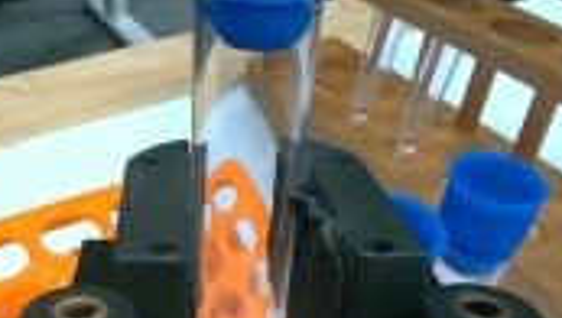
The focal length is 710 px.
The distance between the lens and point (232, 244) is 3.1 inches.
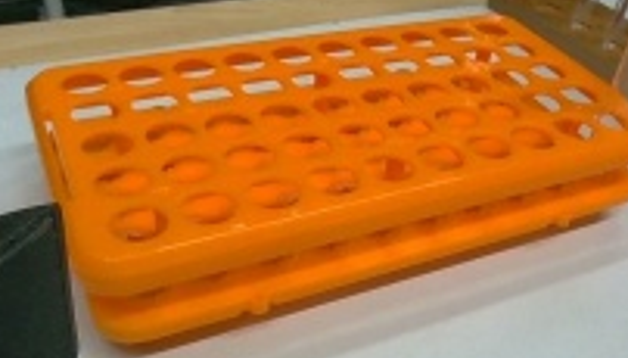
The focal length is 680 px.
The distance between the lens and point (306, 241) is 8.9 inches.
